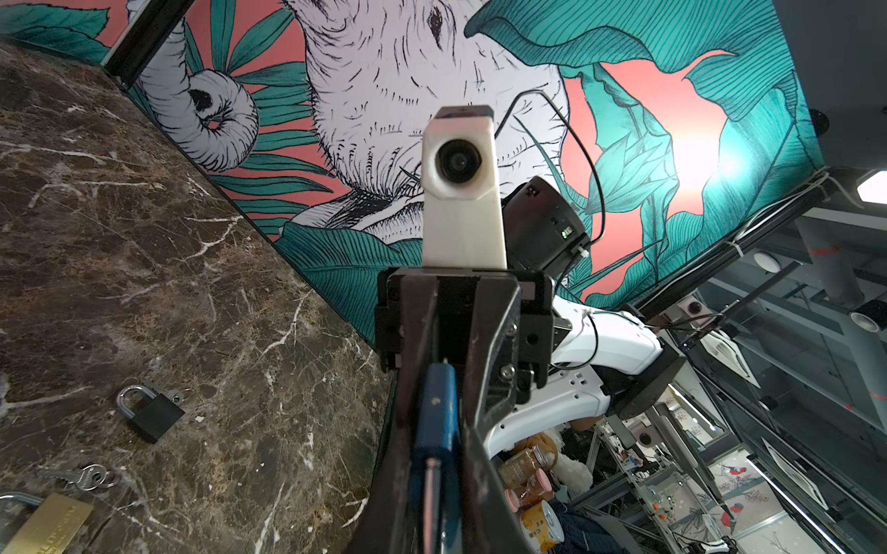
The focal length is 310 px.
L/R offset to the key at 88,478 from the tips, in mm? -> That's 254 millimetres to the left.
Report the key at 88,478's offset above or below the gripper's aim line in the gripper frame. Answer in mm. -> The up/down offset of the key at 88,478 from the tool axis, in the gripper's own frame, is 146 millimetres down.
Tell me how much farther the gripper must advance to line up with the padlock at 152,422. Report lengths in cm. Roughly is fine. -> 13 centimetres.
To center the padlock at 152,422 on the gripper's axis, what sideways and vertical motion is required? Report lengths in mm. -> The alignment correction needed for the padlock at 152,422 in the gripper's own frame is 245 millimetres to the left and 149 millimetres down.
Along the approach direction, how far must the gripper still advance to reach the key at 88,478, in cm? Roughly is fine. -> Estimated 8 centimetres.
